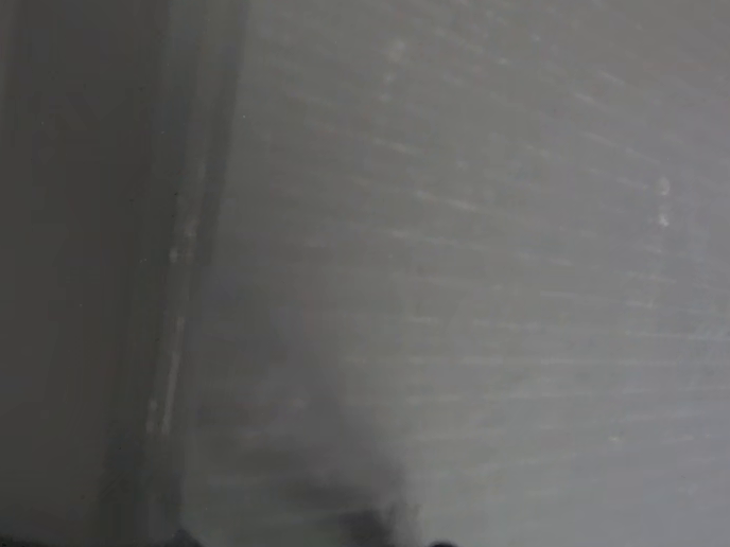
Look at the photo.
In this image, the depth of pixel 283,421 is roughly 87 mm.
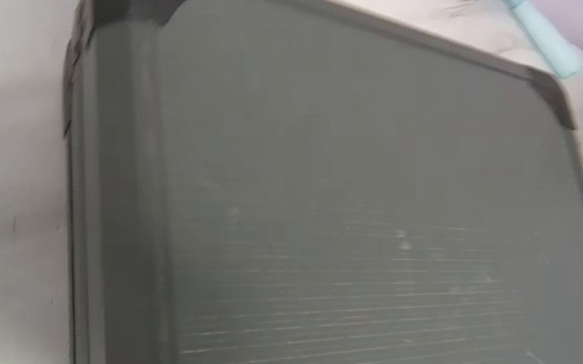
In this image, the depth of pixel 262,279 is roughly 160 mm.
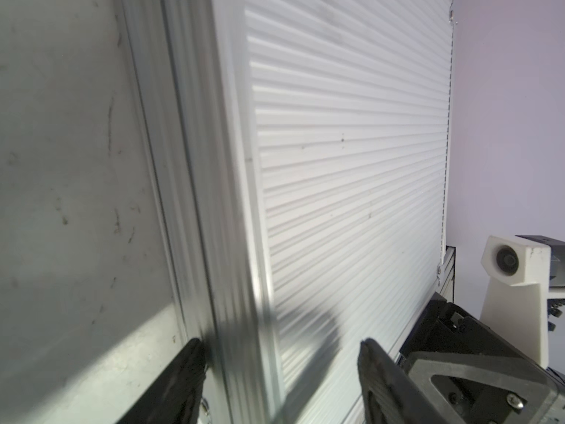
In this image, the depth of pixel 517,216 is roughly 458 mm.
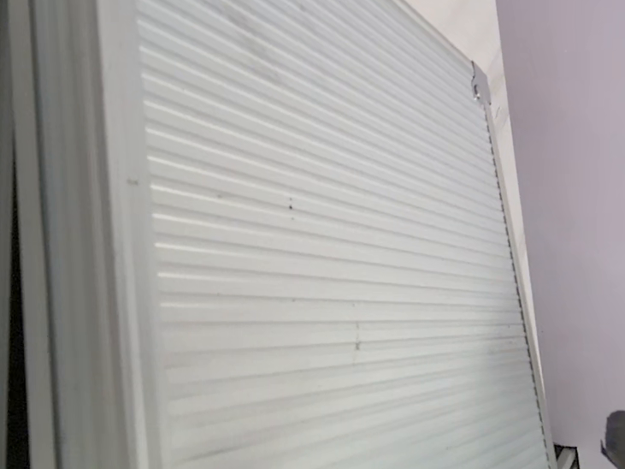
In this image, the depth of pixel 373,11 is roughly 202 mm.
